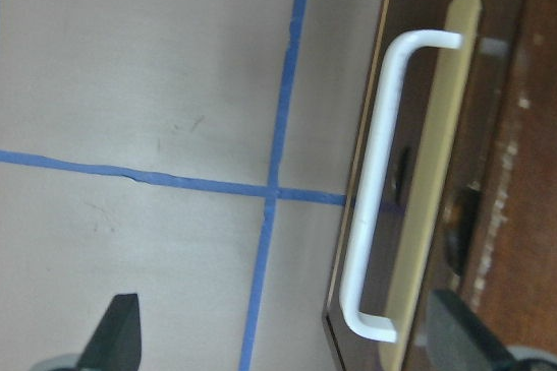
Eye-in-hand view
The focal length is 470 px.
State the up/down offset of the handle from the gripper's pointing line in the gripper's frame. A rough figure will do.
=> Just 6cm down.
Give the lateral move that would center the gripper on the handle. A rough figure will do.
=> 6cm to the right, approximately.
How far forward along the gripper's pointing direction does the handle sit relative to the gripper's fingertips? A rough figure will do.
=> Something like 9cm.
